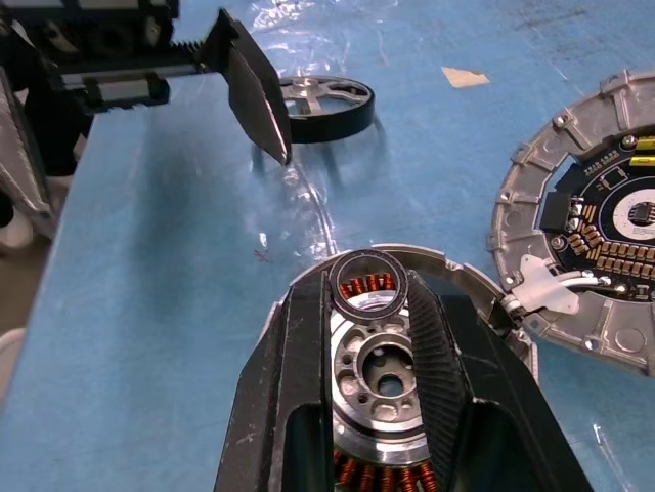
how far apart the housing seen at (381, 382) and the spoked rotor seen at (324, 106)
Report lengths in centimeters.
16.3 cm.
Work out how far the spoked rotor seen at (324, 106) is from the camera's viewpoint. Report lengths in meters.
0.238 m.
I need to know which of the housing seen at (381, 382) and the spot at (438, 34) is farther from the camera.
The spot at (438, 34).
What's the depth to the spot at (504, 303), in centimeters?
13.5 cm.
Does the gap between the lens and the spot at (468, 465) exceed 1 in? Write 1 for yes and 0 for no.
1
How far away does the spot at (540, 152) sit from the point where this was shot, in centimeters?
14.3 cm.
